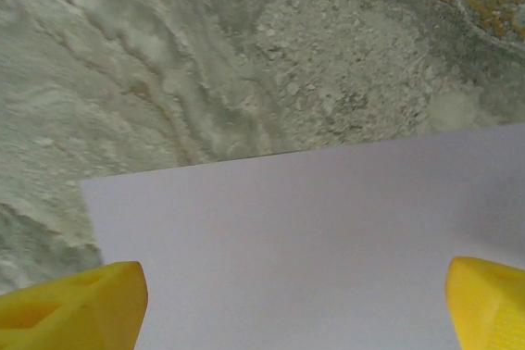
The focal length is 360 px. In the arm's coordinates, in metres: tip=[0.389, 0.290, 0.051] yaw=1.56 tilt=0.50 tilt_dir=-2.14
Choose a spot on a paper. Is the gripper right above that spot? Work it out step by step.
Paper: at (303, 256)
Where the gripper would land: (336, 229)
Offset right in the picture ≈ -0.013 m
Offset up in the picture ≈ -0.012 m
Picture right, in the arm's axes = (cos(yaw), sin(yaw)) = (cos(1.56), sin(1.56)) = (0.011, 1.000)
Picture up, in the arm's axes = (-sin(yaw), cos(yaw)) = (-1.000, 0.011)
Move = offset right × picture right + offset up × picture up = -0.013 × (0.011, 1.000) + (-0.012) × (-1.000, 0.011) = (0.012, -0.013) m
Target = tip + move = (0.389, 0.290) + (0.012, -0.013) = (0.401, 0.277) m
Distance to move = √(0.012² + (-0.013)²) = 0.018 m
Lined up (within 0.02 m)? 0.018 < 0.02, so yes
